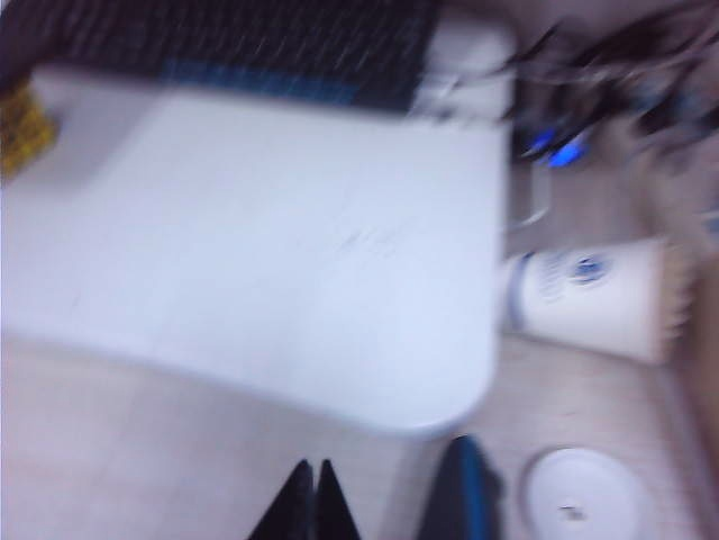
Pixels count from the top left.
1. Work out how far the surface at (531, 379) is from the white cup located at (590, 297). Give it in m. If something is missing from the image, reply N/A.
0.074
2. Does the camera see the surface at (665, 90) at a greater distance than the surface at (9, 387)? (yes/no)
yes
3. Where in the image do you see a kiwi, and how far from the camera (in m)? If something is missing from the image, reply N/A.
N/A
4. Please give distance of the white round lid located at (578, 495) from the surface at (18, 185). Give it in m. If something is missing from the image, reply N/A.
0.450
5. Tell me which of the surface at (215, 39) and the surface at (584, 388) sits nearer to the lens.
surface at (584, 388)
